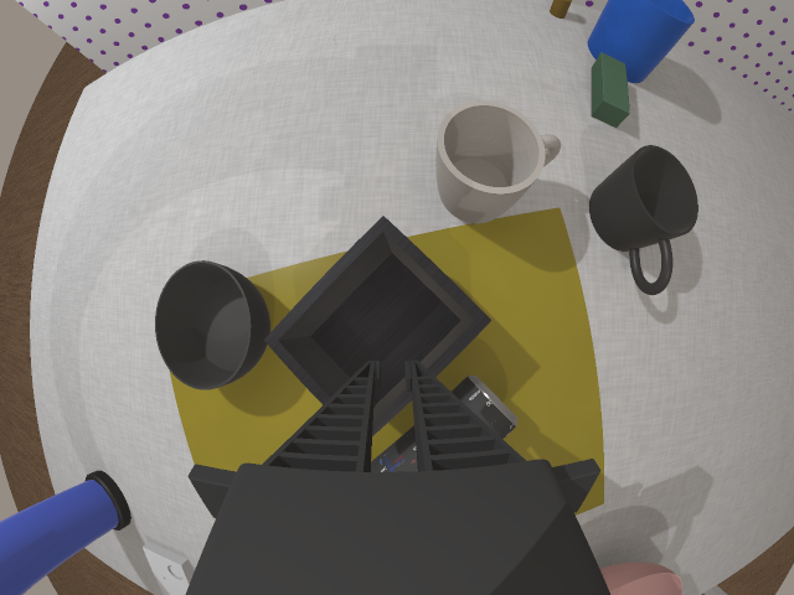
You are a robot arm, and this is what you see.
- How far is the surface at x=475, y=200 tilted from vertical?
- 1 deg
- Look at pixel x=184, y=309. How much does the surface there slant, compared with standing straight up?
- 13 deg
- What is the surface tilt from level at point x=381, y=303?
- 0 deg
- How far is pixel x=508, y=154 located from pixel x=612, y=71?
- 7.3 inches
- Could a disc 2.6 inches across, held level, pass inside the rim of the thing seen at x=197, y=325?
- yes
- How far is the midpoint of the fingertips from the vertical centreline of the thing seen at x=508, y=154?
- 5.7 inches
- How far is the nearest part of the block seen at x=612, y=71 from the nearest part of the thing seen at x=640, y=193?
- 2.6 inches
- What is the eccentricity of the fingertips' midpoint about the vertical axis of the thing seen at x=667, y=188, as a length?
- 9.2 inches
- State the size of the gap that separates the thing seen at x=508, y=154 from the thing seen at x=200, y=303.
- 6.3 inches
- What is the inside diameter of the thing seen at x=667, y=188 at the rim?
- 2.7 inches
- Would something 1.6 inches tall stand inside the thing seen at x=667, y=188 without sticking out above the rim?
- yes
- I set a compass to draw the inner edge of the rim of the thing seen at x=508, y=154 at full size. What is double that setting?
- 2.5 inches
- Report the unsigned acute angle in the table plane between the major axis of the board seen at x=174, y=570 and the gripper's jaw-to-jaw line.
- 90 deg
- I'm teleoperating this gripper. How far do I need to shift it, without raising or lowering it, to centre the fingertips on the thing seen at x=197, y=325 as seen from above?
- 6.2 inches
